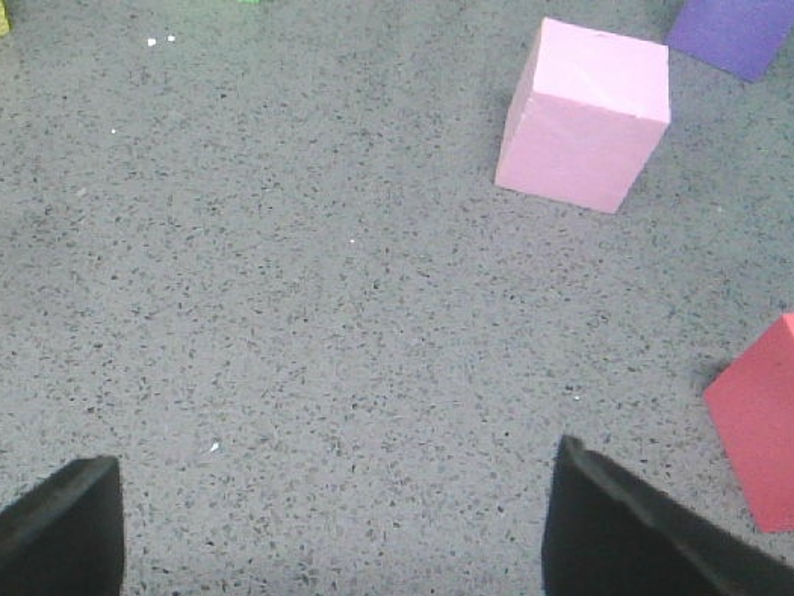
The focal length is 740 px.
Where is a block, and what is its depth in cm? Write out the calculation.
Location: (590, 114)
Edge pixels: (568, 201), (608, 33)
Size in pixels = sqrt((608 - 568)^2 + (201 - 33)^2) = 173 px
True size: about 8.1 cm
Distance = focal length * true size / size in pixels = 740 * 8.1 / 173 = 34.6 cm
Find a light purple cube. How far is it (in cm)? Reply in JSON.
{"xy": [737, 37], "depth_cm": 44.2}
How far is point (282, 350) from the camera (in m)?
0.311
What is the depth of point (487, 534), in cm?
27.5
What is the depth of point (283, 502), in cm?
27.4
